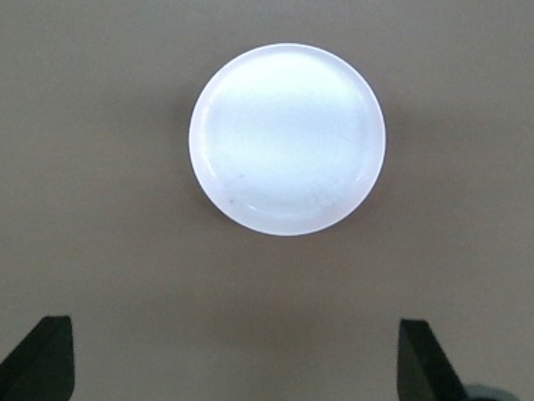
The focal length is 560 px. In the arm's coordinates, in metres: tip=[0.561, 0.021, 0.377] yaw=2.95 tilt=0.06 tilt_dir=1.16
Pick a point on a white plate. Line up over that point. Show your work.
White plate: pixel (289, 131)
Where the gripper would land: (267, 125)
Gap right in the image ≈ 0.021 m
Gap up in the image ≈ -0.006 m
Image right, in the arm's axes = (cos(yaw), sin(yaw)) = (cos(2.95), sin(2.95)) = (-0.982, 0.190)
Image up, in the arm's axes = (-sin(yaw), cos(yaw)) = (-0.190, -0.982)
Move = gap right × image right + gap up × image up = 0.021 × (-0.982, 0.190) + (-0.006) × (-0.190, -0.982) = (-0.019, 0.010) m
Goal = tip + move = (0.561, 0.021) + (-0.019, 0.010) = (0.542, 0.031) m
Length of the move = √((-0.019)² + 0.010²) = 0.021 m
Lined up before moving (within 0.02 m)? 0.021 ≥ 0.02, so no
